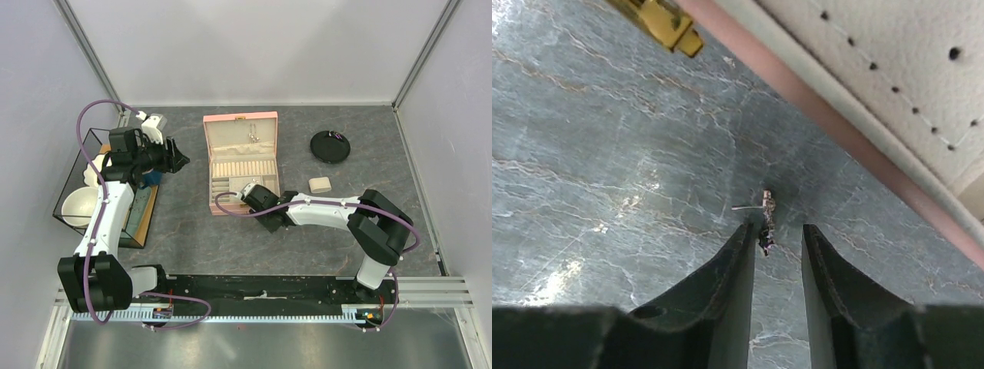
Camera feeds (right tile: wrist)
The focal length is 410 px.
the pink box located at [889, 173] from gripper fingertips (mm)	96
